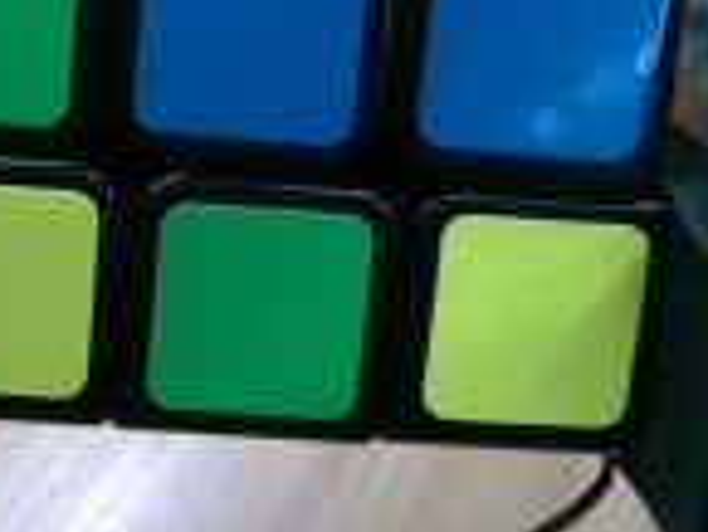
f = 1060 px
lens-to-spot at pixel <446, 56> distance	8 cm
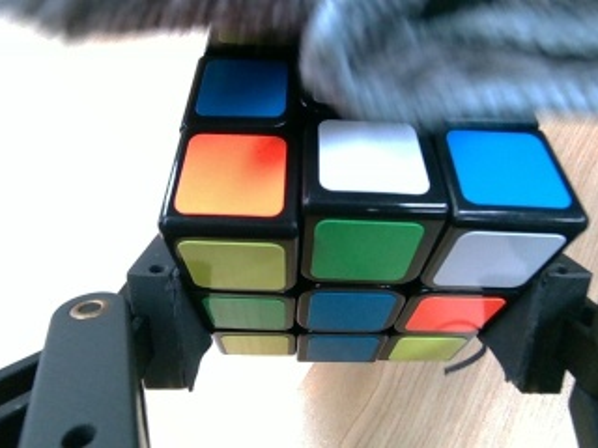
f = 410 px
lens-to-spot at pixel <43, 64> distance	30 cm
